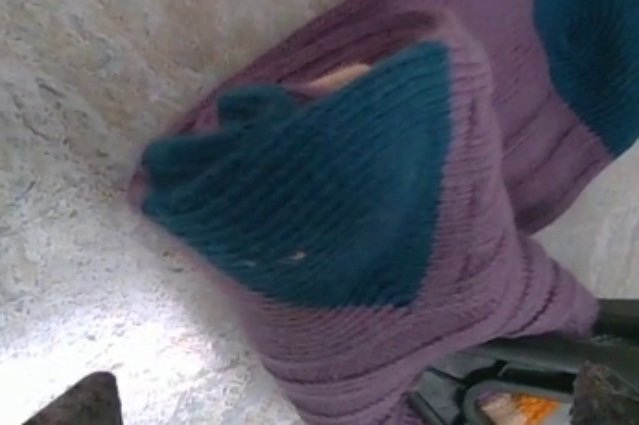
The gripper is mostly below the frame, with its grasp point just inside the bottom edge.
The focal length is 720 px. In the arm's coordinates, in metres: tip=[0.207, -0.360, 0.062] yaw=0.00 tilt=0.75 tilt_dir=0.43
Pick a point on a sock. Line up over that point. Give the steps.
Sock: pixel (347, 212)
Going straight down, the gripper lands at: (164, 296)
Gap right in the image: about 0.014 m
Gap up in the image: about 0.021 m
Image right, in the arm's axes = (cos(yaw), sin(yaw)) = (cos(0.00), sin(0.00)) = (1.000, 0.000)
Image up, in the arm's axes = (-sin(yaw), cos(yaw)) = (0.000, 1.000)
Move = gap right * image right + gap up * image up = 0.014 * (1.000, 0.000) + 0.021 * (0.000, 1.000) = (0.014, 0.021) m
Target = tip + move = (0.207, -0.360) + (0.014, 0.021) = (0.221, -0.339) m
Length of the move = sqrt(0.014^2 + 0.021^2) = 0.025 m
Already lined up (within 0.02 m)? 0.025 >= 0.02, so no
